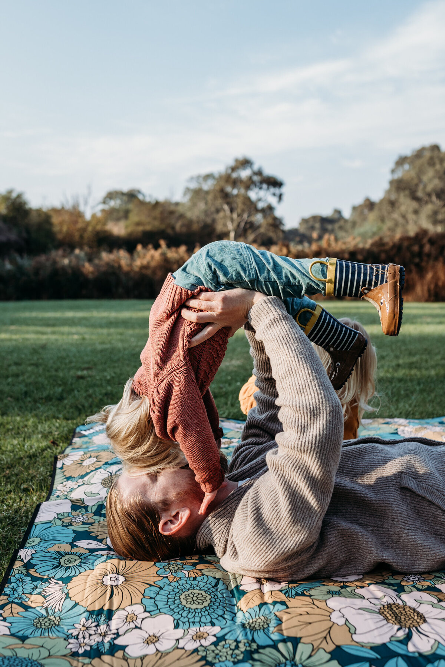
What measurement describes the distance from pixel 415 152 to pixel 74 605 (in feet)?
173

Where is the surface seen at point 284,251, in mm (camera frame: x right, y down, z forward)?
(2346, -3089, 18625)

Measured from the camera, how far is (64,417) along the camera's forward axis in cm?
445

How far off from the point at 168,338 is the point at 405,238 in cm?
1818

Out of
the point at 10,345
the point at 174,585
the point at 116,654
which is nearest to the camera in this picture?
the point at 116,654

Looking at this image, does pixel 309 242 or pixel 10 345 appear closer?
pixel 10 345

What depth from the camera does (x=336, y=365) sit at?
2580mm

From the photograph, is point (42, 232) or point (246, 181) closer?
point (42, 232)

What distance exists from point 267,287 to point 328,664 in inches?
52.9

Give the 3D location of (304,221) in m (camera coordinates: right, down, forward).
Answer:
(9.12, -12.56, 55.00)

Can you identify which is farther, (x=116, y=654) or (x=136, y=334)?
(x=136, y=334)

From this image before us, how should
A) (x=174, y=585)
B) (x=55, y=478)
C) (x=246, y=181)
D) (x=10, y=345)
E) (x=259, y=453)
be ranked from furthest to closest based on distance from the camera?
(x=246, y=181) → (x=10, y=345) → (x=55, y=478) → (x=259, y=453) → (x=174, y=585)

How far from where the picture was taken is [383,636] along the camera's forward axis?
5.15 ft

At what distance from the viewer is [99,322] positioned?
11211mm

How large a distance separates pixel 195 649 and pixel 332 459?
743 mm

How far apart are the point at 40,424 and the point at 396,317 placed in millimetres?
3223

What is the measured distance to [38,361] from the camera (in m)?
6.93

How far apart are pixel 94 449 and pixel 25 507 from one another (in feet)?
2.59

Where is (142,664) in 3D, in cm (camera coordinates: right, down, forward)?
(-25, 102, 151)

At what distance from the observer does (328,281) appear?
2.16 metres

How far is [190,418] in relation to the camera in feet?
6.53

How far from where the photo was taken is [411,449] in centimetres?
210

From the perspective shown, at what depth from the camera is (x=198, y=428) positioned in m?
2.00
